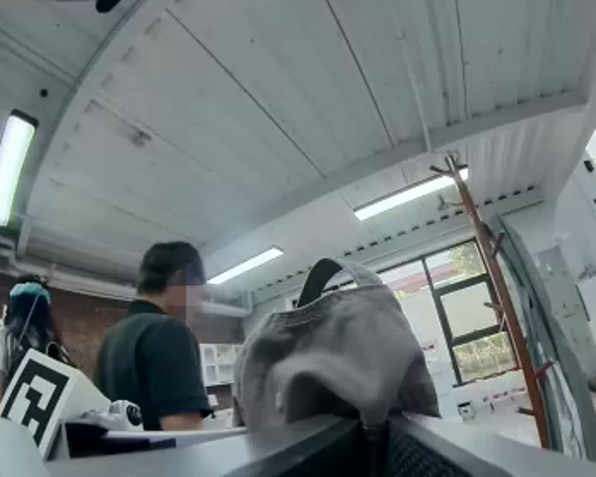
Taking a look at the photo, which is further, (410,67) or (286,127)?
(286,127)

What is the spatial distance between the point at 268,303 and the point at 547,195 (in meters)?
4.953

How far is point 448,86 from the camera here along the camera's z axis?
5.626 feet

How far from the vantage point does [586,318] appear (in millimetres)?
1726

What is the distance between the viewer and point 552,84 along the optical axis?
147.7cm

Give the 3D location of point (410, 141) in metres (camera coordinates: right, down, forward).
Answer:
(1.004, -0.959, 2.242)

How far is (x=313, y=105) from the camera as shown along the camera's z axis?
1913 mm

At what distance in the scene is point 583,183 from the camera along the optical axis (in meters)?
2.392

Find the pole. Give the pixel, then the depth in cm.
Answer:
(506, 298), 61.6 cm

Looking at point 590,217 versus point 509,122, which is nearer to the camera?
point 509,122

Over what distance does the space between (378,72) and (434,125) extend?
790 millimetres

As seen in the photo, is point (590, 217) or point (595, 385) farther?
point (590, 217)

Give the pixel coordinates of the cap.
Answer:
(342, 347)

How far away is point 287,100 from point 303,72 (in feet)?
0.771

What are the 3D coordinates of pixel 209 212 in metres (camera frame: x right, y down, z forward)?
(-0.942, -0.279, 2.851)

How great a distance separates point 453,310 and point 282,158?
126.40 inches

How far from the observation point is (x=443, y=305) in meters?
3.426

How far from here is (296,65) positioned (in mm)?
1633

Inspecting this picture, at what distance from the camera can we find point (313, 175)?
2.569 metres
